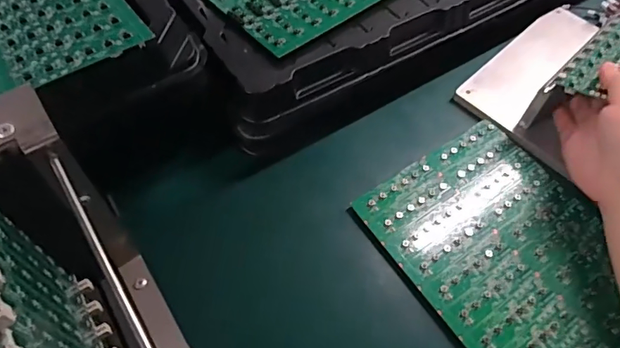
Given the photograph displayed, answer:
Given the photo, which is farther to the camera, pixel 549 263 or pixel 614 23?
pixel 614 23

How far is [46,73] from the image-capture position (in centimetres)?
28.5

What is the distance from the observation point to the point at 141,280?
338 mm

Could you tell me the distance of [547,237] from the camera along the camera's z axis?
0.379 m

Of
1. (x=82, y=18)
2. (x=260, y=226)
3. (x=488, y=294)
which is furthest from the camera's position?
(x=260, y=226)

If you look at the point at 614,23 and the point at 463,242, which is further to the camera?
the point at 614,23

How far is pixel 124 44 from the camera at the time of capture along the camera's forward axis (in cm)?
30.0

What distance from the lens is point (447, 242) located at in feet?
1.243

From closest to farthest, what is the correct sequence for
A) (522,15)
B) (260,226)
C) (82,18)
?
(82,18) < (260,226) < (522,15)

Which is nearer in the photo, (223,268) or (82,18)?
(82,18)

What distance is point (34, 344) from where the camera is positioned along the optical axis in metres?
0.197

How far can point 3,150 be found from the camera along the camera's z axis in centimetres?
23.0

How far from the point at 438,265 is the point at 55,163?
27.2cm

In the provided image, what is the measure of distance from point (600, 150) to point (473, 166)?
0.101 m

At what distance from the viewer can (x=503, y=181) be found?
407 millimetres

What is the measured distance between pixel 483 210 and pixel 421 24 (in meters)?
0.174

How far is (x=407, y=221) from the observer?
39.1cm

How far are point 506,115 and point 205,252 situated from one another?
304mm

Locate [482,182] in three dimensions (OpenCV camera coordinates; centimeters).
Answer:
(15.1, 0.7, 40.7)

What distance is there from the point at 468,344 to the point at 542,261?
93 millimetres

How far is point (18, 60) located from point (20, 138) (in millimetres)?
92

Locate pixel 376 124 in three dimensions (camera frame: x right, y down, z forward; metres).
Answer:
(0.065, -0.049, 0.454)

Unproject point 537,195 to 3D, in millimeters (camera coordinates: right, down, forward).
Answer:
(196, 18, 400)
